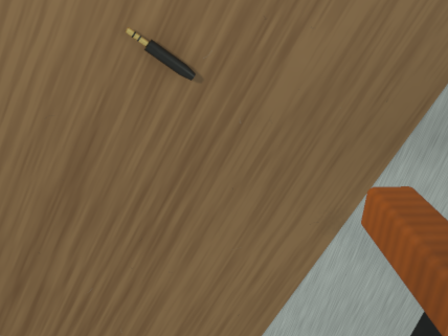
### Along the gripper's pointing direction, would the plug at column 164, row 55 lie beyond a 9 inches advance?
Nope

